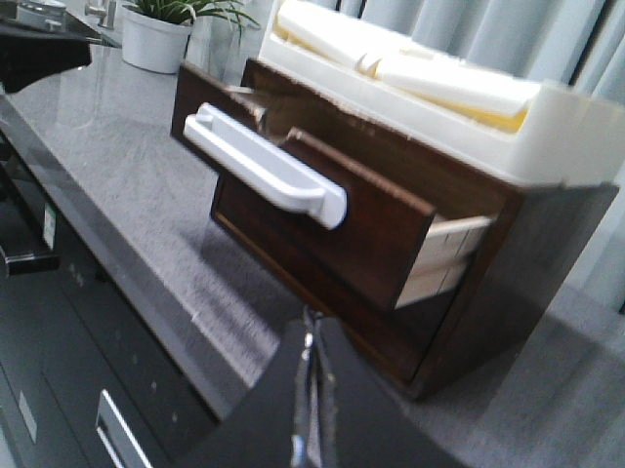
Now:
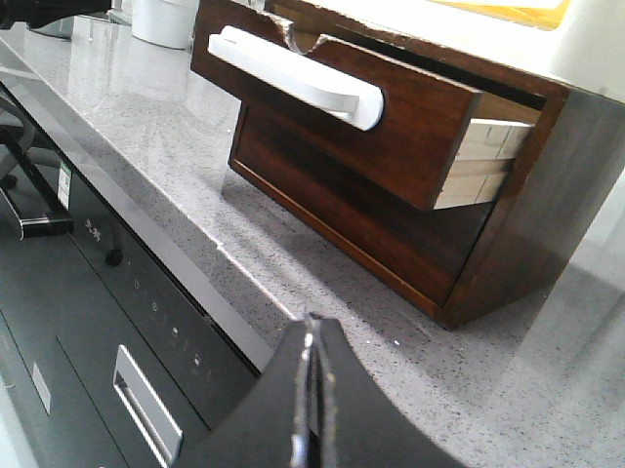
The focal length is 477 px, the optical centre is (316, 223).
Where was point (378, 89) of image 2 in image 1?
[343, 190]
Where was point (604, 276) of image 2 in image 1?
[576, 324]
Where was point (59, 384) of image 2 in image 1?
[44, 417]
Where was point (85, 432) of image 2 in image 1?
[69, 467]
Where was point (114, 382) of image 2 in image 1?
[97, 425]
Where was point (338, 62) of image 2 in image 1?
[306, 158]
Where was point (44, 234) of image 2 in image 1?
[29, 271]
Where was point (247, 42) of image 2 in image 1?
[222, 126]
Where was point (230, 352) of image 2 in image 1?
[205, 418]
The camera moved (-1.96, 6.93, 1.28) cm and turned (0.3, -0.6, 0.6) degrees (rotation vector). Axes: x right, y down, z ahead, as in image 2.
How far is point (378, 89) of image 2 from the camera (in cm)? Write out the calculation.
Match in image 1: (343, 190)
Lens distortion: small
Without the rotation = (343, 190) rotated by (-0.3, 0.6, -0.6) degrees = (348, 192)
Disparity in y = 192 - 89 = 103 px
Pixels from centre = 192 - 223 = -31 px
Depth = (focal length * move down - pixels from centre * move ahead) / disparity = (477 * 6.93 - (-31) * 1.28) / 103 = (3305.61 - (-39.68)) / 103 = 3345.29 / 103 = 32.5 cm
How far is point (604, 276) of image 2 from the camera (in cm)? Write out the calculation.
Match in image 1: (576, 324)
Lens distortion: small
Without the rotation = (576, 324) rotated by (-0.3, 0.6, -0.6) degrees = (584, 324)
Disparity in y = 324 - 276 = 48 px
Pixels from centre = 324 - 223 = 101 px
Depth = (focal length * move down - pixels from centre * move ahead) / disparity = (477 * 6.93 - 101 * 1.28) / 48 = (3305.61 - 129.28) / 48 = 3176.33 / 48 = 66.2 cm
